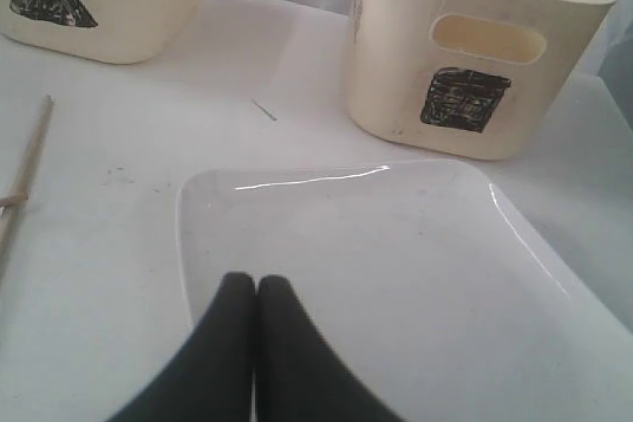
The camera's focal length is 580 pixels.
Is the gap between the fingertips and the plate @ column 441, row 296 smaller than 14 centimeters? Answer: No.
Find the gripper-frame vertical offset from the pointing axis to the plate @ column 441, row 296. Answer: Down: 12.9 centimeters.
